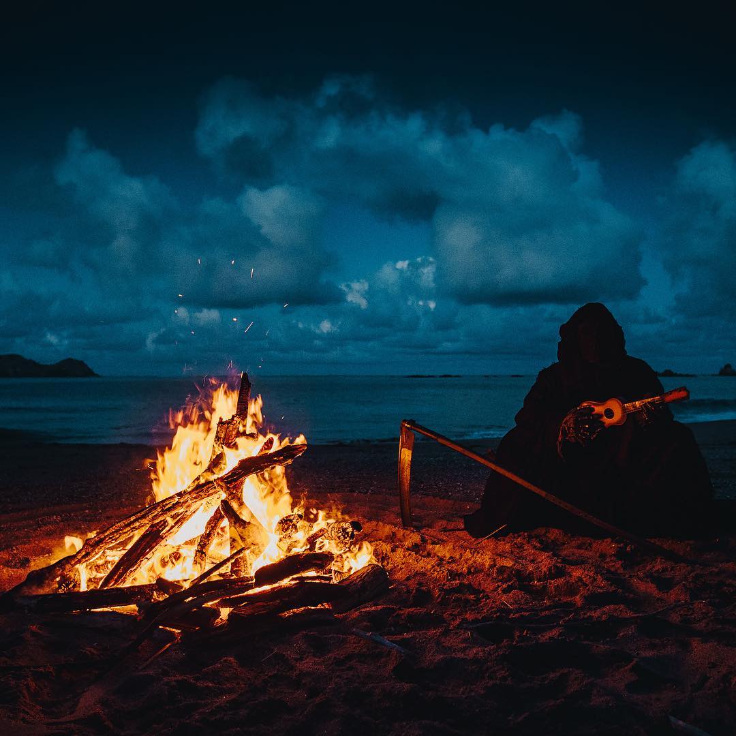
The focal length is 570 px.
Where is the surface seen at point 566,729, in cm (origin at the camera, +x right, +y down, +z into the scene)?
(93, 169, 267)

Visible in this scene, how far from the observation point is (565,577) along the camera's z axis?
186 inches

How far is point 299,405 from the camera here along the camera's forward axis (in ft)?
170

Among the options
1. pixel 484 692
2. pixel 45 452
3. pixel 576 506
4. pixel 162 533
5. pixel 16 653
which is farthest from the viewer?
pixel 45 452

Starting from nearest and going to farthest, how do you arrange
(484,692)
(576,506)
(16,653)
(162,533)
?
(484,692) → (16,653) → (162,533) → (576,506)

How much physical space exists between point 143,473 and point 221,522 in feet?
24.6

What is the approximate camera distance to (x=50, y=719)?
288cm

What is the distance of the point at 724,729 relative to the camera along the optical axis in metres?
2.67

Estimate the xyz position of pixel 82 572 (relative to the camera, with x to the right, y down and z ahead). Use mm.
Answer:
(-2369, 1695, 4742)

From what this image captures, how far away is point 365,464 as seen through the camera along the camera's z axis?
43.0 feet

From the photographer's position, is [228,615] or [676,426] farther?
[676,426]

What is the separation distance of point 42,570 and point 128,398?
210 ft

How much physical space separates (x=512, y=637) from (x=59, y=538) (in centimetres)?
498

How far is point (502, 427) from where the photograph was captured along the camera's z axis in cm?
2988

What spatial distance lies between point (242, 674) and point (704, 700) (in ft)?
8.03

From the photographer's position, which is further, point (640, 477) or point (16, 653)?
point (640, 477)

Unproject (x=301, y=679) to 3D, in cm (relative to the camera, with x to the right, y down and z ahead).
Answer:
(-37, 172, 316)

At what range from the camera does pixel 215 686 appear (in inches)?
123

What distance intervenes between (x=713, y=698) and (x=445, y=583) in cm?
208

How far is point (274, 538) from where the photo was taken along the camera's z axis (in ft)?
17.1

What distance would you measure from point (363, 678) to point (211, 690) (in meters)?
0.83

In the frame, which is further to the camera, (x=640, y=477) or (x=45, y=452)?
(x=45, y=452)

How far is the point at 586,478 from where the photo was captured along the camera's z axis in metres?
5.78
